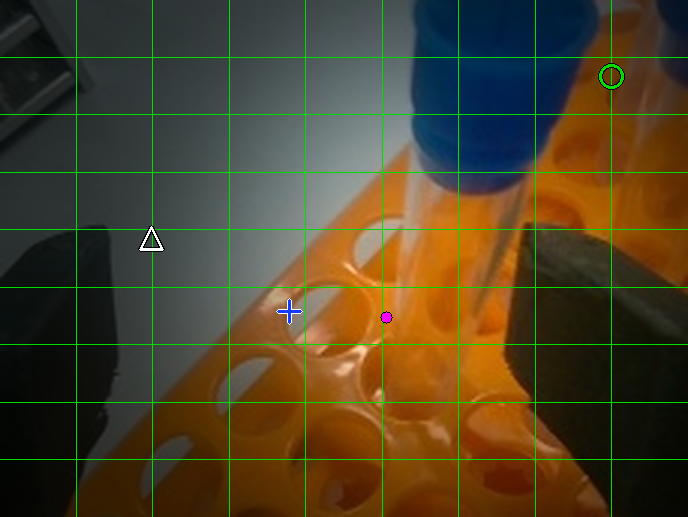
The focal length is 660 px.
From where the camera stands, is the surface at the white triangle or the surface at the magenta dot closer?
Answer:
the surface at the magenta dot
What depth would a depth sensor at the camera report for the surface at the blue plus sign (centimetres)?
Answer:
14.6 centimetres
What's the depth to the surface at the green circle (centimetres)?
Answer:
16.8 centimetres
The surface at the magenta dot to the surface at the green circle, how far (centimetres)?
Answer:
8.4 centimetres
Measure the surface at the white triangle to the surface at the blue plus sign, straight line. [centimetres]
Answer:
10.4 centimetres
